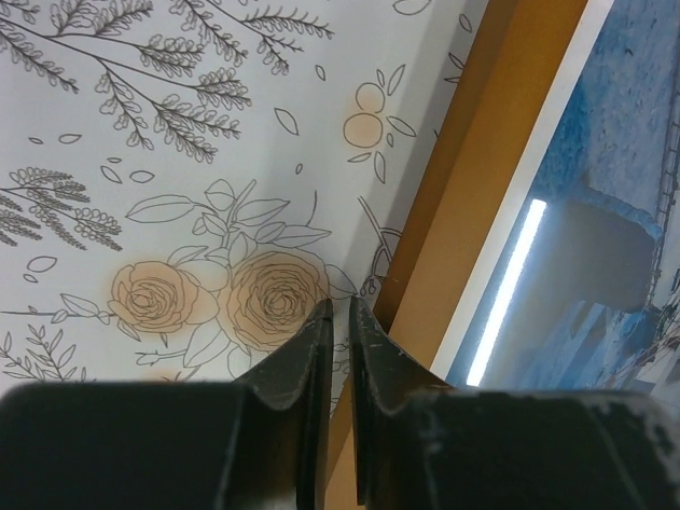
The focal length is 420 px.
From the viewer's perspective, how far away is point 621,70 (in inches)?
5.20

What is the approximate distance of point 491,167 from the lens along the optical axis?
0.129 metres

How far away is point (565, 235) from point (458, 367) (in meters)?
0.062

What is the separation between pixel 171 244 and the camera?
0.136m

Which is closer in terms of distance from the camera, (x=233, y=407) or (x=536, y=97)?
(x=233, y=407)

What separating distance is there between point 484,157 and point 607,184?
5.1 cm

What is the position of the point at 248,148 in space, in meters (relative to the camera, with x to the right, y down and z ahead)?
(-0.028, -0.033, 0.131)

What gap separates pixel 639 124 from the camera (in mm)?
139

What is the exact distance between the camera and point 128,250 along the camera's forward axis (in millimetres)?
135

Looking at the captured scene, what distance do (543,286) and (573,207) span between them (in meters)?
0.030

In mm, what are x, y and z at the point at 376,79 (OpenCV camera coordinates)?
(11, -55, 131)

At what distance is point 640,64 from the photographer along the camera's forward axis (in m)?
0.133

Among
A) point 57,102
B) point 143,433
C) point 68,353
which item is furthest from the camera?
point 68,353

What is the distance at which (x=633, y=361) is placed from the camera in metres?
0.172

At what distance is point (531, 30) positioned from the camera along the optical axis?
4.76 inches

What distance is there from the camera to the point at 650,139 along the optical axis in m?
0.141

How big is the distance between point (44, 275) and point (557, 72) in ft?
0.549

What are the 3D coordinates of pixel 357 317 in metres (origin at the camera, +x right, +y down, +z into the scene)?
(0.005, 0.019, 0.127)

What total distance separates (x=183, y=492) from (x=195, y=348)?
0.127 meters

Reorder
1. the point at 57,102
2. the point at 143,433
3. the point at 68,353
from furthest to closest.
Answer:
the point at 68,353
the point at 57,102
the point at 143,433

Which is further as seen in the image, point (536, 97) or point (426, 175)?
point (426, 175)

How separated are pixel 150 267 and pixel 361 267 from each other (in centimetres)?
7.0

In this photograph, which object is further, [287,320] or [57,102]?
[287,320]
